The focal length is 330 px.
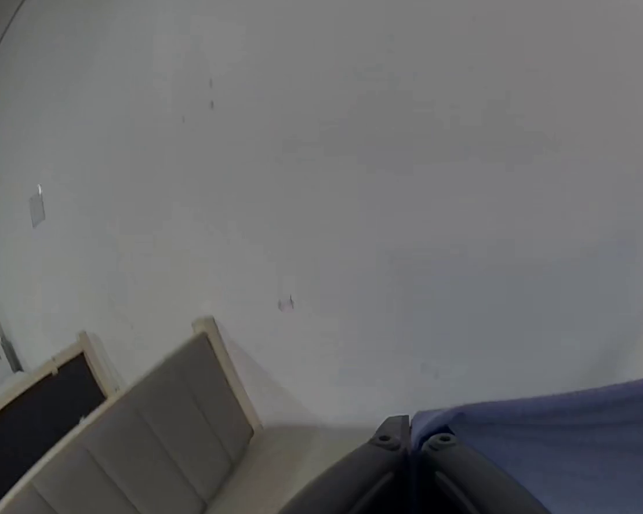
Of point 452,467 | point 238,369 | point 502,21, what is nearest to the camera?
point 452,467

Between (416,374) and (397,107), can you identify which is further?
(416,374)

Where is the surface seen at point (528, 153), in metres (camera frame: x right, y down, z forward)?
(0.401, -0.220, 0.550)

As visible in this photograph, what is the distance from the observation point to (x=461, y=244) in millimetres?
650

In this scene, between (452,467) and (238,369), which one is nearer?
(452,467)

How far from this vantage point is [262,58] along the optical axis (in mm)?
721

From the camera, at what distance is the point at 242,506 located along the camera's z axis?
66.6 centimetres

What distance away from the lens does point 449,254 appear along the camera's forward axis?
2.182 feet

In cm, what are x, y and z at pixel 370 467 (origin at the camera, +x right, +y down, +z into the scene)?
(1.1, 5.9, 7.9)

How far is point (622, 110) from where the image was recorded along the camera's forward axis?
1.433 ft

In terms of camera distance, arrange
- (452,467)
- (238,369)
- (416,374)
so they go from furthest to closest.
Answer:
1. (238,369)
2. (416,374)
3. (452,467)

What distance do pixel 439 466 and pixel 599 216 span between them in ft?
2.334

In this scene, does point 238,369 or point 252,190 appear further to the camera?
point 238,369

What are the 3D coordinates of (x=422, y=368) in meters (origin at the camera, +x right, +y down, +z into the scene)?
(0.241, 0.278, 0.755)

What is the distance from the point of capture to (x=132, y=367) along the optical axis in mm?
1259

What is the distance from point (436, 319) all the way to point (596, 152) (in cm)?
52.2

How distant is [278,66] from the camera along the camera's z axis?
711 mm

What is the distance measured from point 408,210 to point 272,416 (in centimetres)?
77.6

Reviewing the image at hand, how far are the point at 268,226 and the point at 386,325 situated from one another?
37.4cm

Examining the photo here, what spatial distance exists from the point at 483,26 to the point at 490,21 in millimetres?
20

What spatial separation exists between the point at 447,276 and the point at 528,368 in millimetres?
314

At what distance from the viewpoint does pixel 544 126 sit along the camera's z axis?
1.716 ft

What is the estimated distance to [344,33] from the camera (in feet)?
2.086
